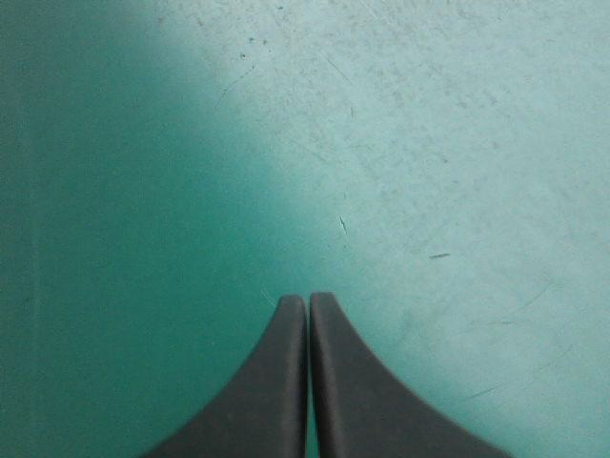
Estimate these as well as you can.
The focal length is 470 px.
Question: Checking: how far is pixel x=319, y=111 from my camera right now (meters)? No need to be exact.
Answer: 0.28 m

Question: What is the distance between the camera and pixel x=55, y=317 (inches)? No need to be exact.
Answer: 11 in

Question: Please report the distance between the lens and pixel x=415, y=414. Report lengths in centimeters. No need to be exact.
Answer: 7 cm

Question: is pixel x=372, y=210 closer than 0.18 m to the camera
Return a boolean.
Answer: false

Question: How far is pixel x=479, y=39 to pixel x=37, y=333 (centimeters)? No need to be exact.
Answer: 30 cm

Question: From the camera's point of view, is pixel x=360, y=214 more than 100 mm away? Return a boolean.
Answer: true

